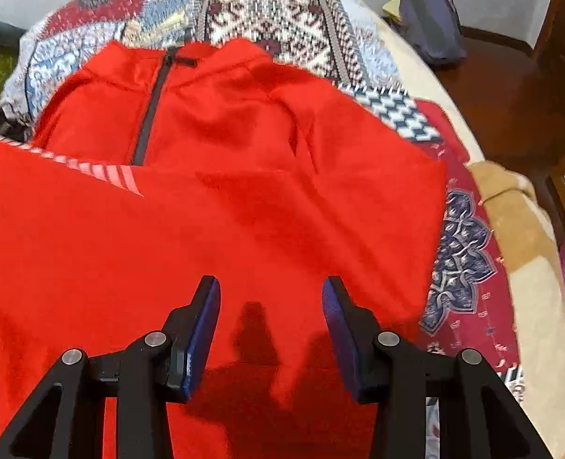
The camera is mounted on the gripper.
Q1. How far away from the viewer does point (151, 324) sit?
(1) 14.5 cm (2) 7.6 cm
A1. (1) 14.5 cm

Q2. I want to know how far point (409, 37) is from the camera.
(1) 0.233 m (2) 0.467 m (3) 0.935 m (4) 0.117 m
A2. (3) 0.935 m

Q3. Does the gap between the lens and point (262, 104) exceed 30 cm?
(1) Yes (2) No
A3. (2) No

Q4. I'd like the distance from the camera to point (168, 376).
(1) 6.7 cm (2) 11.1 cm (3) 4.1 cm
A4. (1) 6.7 cm

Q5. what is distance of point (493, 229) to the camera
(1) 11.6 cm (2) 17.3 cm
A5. (2) 17.3 cm

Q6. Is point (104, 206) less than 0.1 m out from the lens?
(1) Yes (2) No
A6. (2) No

